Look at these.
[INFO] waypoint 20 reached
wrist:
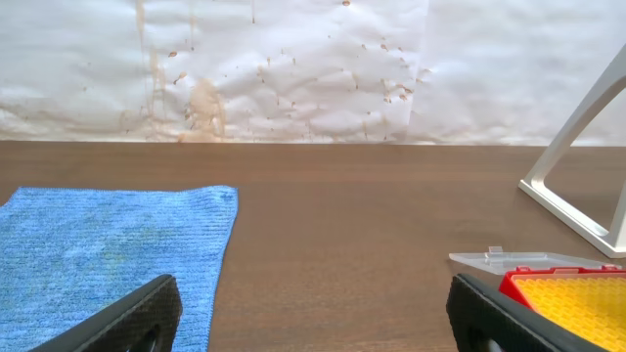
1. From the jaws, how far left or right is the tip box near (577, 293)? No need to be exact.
202mm right, roughly.
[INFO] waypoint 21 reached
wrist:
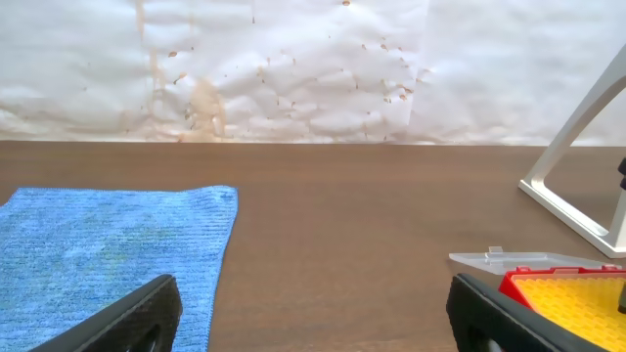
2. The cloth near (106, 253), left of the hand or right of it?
Left, I think.
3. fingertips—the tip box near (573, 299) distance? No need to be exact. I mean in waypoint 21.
Something like 253mm.
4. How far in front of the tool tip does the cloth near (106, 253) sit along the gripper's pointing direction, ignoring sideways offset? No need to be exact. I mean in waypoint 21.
Close to 180mm.
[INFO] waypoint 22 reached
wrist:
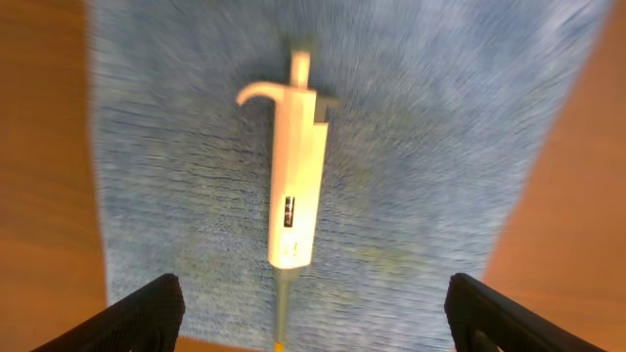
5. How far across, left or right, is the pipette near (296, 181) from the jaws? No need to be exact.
Around 14mm left.
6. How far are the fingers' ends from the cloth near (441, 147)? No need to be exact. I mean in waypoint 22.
Approximately 162mm.
